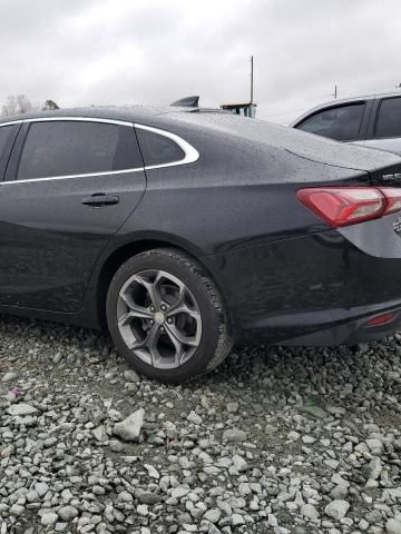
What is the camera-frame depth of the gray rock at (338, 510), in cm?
199.7
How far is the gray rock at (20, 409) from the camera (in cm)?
277.7
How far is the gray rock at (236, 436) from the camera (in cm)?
249.4
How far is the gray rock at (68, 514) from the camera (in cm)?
201.0
